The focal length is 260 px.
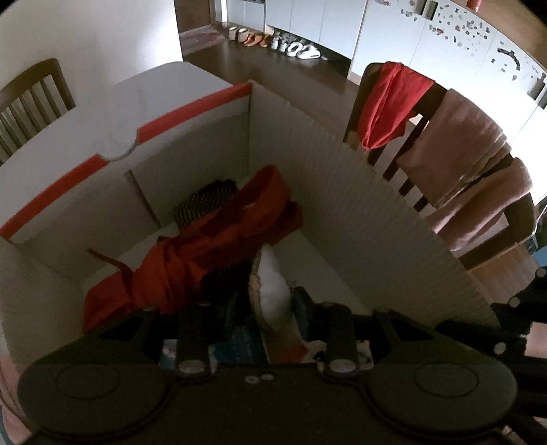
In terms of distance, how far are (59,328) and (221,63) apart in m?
2.099

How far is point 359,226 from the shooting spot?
15.0 centimetres

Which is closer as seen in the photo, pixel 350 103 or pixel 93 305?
pixel 93 305

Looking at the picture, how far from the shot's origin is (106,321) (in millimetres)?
138

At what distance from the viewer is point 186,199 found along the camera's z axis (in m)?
0.205

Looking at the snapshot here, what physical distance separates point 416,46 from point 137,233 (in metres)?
1.708

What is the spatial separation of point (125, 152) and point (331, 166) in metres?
0.124

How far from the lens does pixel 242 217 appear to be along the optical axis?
0.487 feet

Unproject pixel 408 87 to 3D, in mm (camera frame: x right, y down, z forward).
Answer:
(254, -265, 359)

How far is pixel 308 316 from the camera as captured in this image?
0.341 feet

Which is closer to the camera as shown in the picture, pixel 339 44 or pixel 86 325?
pixel 86 325

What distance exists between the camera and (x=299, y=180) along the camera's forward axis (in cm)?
17.7

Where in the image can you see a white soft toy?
[274,288]

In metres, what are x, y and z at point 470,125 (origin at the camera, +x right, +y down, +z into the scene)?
(0.346, -0.185, 0.306)

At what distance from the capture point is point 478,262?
1.270 ft

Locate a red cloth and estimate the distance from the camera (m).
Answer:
[212,246], 0.152 m

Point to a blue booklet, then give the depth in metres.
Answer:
(244, 339), 0.152 metres

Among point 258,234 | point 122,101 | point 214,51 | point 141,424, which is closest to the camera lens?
point 141,424

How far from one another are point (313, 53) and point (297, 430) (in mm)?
2234

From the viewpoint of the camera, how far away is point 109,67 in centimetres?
74.4
